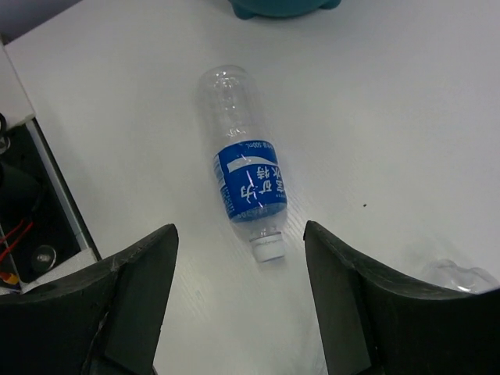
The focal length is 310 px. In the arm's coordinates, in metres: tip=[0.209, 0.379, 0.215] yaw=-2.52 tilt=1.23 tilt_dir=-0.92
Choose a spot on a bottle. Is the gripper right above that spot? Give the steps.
Bottle: at (247, 171)
Going straight down, the gripper lands at: (266, 270)
Gap right in the image: about -0.011 m
Gap up in the image: about 0.084 m
Image right, in the arm's axes = (cos(yaw), sin(yaw)) = (cos(-2.52), sin(-2.52)) = (-0.813, -0.582)
Image up, in the arm's axes = (-sin(yaw), cos(yaw)) = (0.582, -0.813)
Move = gap right * image right + gap up * image up = -0.011 * (-0.813, -0.582) + 0.084 * (0.582, -0.813) = (0.058, -0.062) m
Target = tip + move = (0.209, 0.379) + (0.058, -0.062) = (0.267, 0.317) m
Length of the move = sqrt(0.058^2 + (-0.062)^2) = 0.085 m
Lined up (within 0.02 m)? 0.085 >= 0.02, so no
